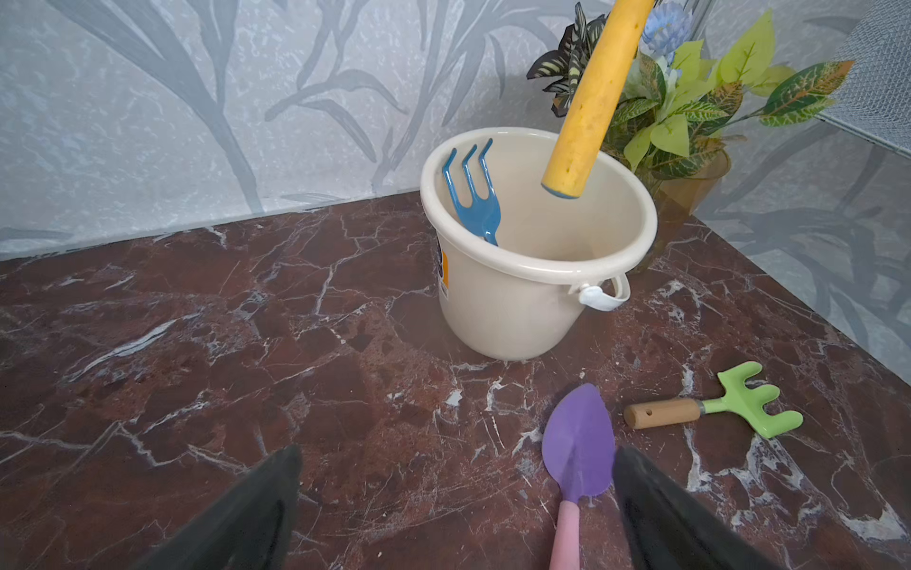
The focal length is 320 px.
Given the yellow shovel at x=591, y=98 and the green rake at x=715, y=407, the closer one to the gripper is the yellow shovel.
Comparing distances from the fingertips to the cream bucket at x=504, y=305 and to the purple trowel at x=577, y=445, the shorter one belongs to the cream bucket.
